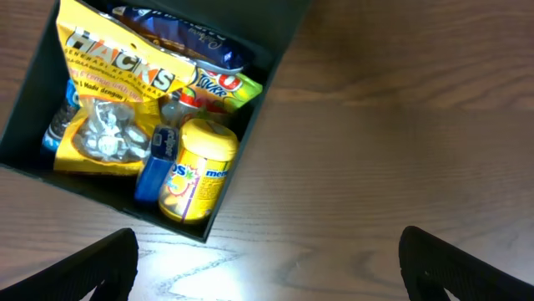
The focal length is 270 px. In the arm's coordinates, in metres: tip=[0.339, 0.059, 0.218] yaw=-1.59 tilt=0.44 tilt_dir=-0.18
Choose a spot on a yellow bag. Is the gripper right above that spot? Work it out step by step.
Yellow bag: pixel (121, 79)
Where the gripper would land: (250, 180)
Offset right in the picture ≈ -0.119 m
Offset up in the picture ≈ 0.097 m
Picture right, in the arm's axes = (cos(yaw), sin(yaw)) = (cos(-1.59), sin(-1.59)) = (-0.019, -1.000)
Picture up, in the arm's axes = (-sin(yaw), cos(yaw)) = (1.000, -0.019)
Move = offset right · picture right + offset up · picture up = -0.119 · (-0.019, -1.000) + 0.097 · (1.000, -0.019) = (0.099, 0.117) m
Target = tip + move = (0.339, 0.059) + (0.099, 0.117) = (0.438, 0.176) m
Distance to move = √(0.099² + 0.117²) = 0.153 m
Lined up (within 0.02 m)? 0.153 ≥ 0.02, so no
